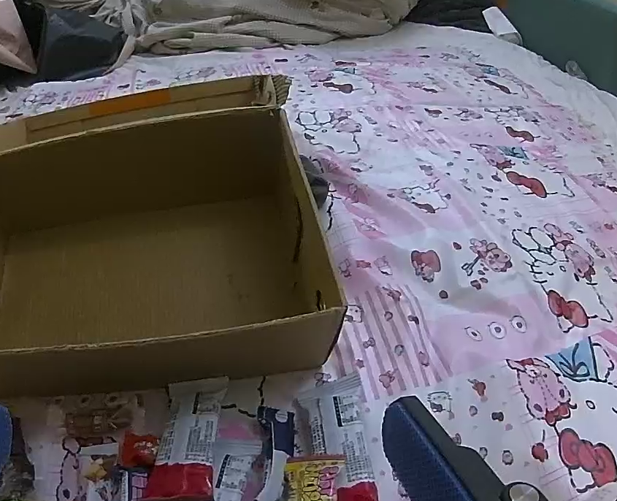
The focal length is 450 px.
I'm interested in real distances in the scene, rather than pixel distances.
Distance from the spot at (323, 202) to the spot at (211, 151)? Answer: around 14.0 cm
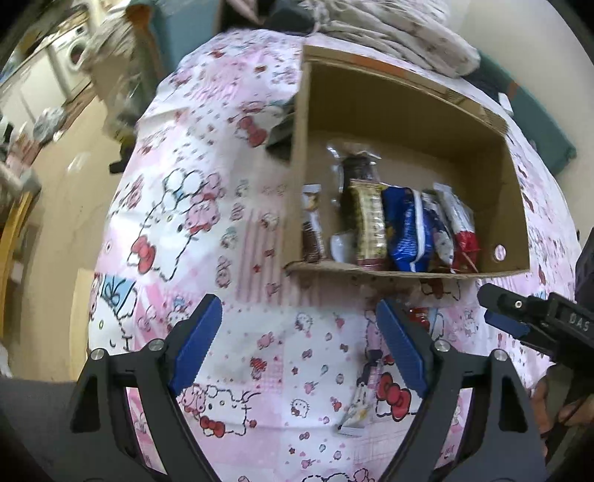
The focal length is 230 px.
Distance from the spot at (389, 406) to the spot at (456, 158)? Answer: around 34.0 cm
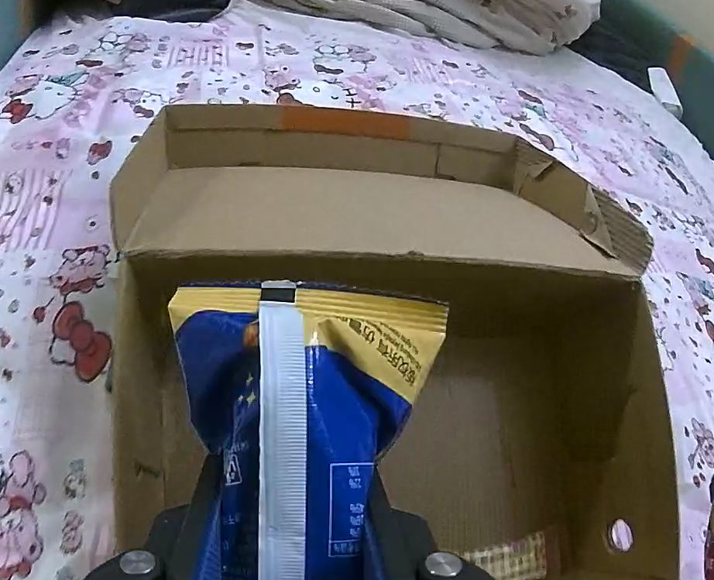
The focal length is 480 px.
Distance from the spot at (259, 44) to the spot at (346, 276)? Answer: around 58.5 cm
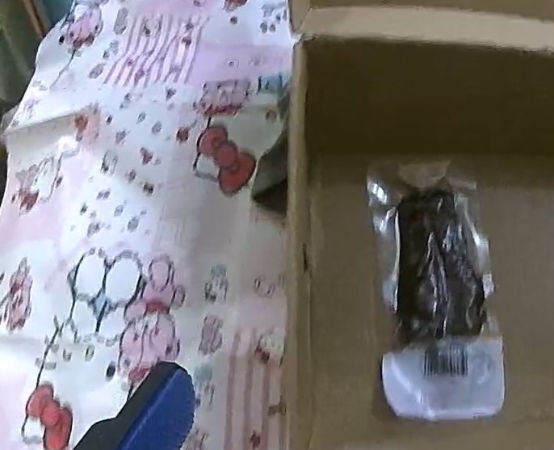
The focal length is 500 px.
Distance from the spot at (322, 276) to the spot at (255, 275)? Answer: around 4.6 cm
